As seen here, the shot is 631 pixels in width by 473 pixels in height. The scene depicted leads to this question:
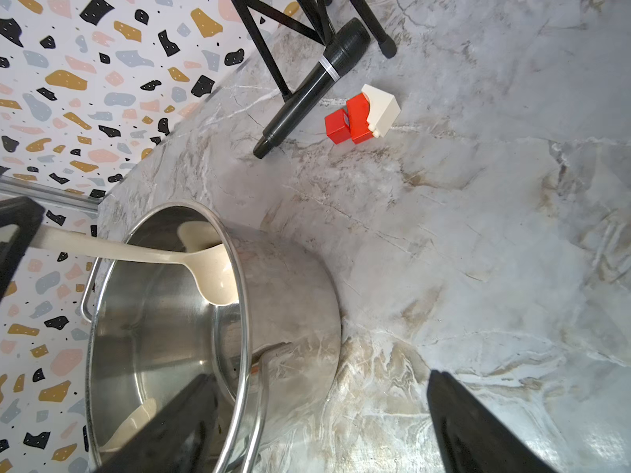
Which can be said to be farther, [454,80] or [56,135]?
[56,135]

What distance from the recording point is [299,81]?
44.4 cm

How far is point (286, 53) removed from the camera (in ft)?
1.557

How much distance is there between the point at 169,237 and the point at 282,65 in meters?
0.343

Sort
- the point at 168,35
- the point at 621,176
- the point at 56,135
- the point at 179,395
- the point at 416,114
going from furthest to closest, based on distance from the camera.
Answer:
the point at 56,135, the point at 168,35, the point at 416,114, the point at 621,176, the point at 179,395

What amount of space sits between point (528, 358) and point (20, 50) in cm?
84.5

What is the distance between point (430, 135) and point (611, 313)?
0.739 feet

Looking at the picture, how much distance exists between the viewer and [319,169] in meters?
0.392

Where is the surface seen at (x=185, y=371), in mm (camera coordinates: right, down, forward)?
(-183, 178, 382)

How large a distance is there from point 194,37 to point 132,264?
436 millimetres

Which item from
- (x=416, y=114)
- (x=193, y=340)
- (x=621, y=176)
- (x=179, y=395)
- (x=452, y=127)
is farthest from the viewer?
(x=193, y=340)

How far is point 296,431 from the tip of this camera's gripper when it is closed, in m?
0.308

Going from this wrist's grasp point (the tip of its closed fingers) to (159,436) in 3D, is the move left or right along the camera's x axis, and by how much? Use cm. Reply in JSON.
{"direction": "left", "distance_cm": 4.2}

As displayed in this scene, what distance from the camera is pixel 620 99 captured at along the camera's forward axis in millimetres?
224

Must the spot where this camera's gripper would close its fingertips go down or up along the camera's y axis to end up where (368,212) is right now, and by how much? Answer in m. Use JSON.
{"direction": "up", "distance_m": 0.079}

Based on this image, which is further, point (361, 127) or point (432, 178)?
point (361, 127)

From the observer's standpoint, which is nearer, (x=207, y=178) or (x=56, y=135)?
(x=207, y=178)

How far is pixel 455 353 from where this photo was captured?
0.263 m

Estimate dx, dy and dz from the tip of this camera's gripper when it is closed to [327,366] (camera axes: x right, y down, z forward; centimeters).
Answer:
(0.9, 8.6, 20.3)

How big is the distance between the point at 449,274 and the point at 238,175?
379mm

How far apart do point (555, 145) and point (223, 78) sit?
0.619 m

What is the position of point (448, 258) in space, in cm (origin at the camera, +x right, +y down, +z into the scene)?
(14.3, 2.2, 28.0)

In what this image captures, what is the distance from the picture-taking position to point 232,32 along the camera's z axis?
0.530 meters

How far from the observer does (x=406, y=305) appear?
0.296 metres

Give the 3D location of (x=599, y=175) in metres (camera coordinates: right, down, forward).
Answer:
(0.251, -0.051, 0.224)

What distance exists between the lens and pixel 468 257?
0.884ft

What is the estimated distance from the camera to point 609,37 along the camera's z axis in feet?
0.769
